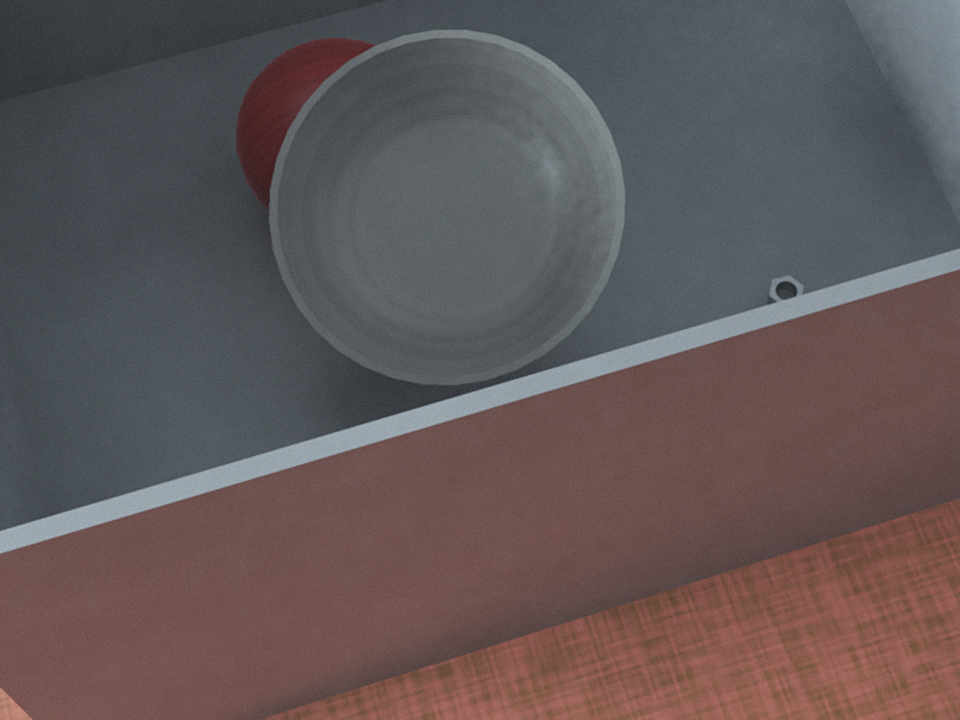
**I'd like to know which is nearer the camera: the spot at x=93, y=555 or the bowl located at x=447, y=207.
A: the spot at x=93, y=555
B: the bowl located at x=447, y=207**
A: the spot at x=93, y=555

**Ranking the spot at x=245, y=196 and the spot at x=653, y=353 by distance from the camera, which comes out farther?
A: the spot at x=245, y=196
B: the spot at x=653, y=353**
A: the spot at x=245, y=196

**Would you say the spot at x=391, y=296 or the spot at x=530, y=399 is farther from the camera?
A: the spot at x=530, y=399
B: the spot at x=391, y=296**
B: the spot at x=391, y=296

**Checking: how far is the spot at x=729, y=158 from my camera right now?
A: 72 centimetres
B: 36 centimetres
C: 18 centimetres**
A: 72 centimetres

